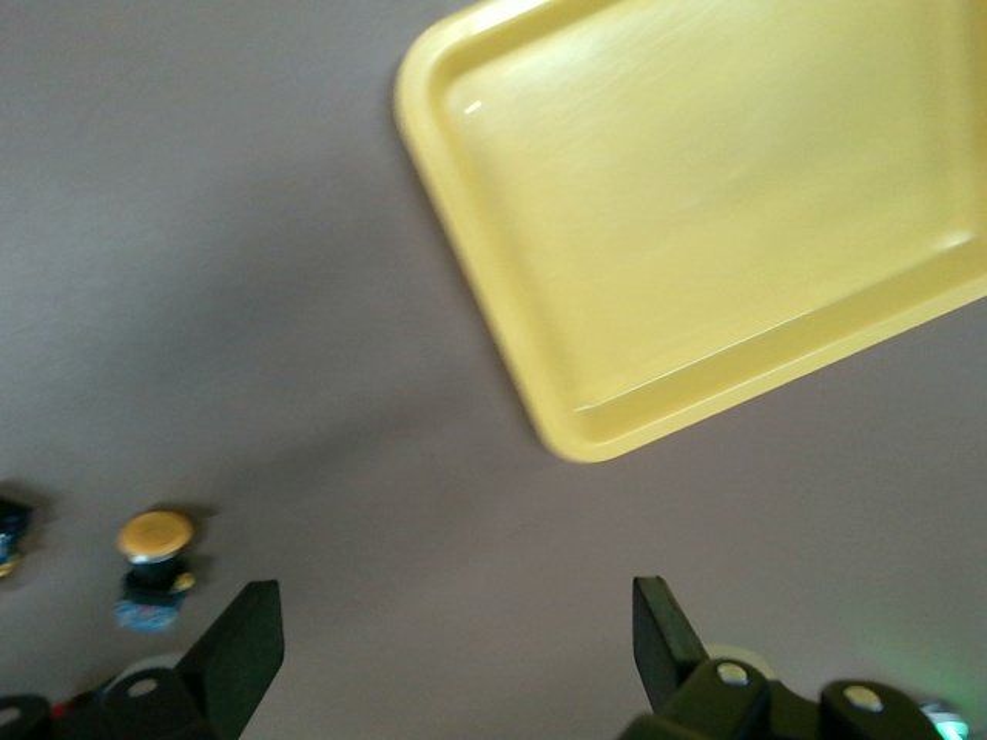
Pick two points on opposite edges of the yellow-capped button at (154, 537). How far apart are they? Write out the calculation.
Real size ≈ 3.1 cm
Edge pixels: (154, 512), (154, 560)
Apparent size = 560 − 512 = 48 px
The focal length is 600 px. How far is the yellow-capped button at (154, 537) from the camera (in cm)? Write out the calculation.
Distance = focal length × real size ÷ apparent size = 600 × 3.1 ÷ 48 = 38.8 cm
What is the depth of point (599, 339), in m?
0.380
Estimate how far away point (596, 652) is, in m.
0.487
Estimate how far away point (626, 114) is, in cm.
32.8
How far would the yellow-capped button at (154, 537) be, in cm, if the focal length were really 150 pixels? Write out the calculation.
Distance = focal length × real size ÷ apparent size = 150 × 3.1 ÷ 48 = 9.7 cm
